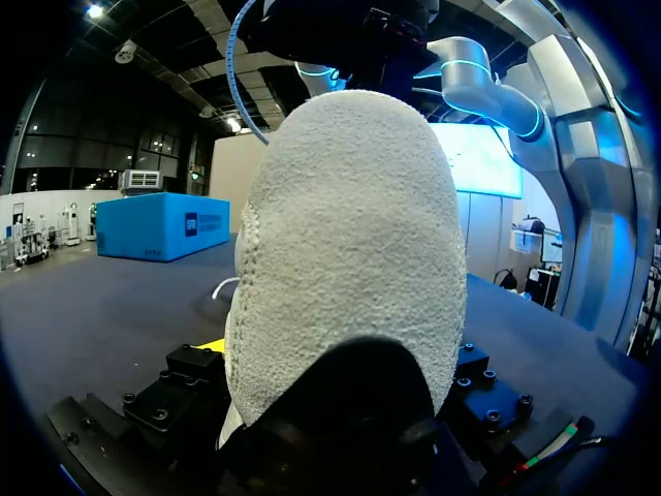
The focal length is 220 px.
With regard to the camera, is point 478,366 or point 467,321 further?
point 467,321

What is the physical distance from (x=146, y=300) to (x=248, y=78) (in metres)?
5.28

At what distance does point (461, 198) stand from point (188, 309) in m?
2.66

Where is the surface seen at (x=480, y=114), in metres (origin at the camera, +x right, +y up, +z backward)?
(0.349, 0.319, -0.334)

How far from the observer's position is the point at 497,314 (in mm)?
203

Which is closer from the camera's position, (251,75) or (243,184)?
(243,184)

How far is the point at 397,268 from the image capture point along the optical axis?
0.146ft

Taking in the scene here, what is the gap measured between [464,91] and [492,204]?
96.69 inches

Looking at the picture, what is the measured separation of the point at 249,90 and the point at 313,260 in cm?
574.4

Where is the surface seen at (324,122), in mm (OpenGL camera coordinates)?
(-1, 30, -44)

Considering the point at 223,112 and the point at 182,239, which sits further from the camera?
the point at 223,112

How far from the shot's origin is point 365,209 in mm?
44

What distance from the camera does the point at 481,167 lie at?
143.8 cm

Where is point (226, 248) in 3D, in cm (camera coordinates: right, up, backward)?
(-28.6, 1.2, -56.6)

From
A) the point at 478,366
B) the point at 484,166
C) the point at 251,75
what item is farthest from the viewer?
the point at 251,75

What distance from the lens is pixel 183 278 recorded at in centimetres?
28.1

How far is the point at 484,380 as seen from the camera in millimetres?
54

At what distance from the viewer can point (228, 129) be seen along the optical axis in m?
5.36

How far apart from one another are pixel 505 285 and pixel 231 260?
2.70 metres

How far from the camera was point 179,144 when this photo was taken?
15.158ft

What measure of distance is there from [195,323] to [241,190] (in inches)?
100.48

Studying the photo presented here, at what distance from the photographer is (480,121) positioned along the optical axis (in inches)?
56.75

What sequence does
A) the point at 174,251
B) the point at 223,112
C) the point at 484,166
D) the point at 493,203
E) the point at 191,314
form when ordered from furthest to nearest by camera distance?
the point at 223,112 → the point at 493,203 → the point at 484,166 → the point at 174,251 → the point at 191,314
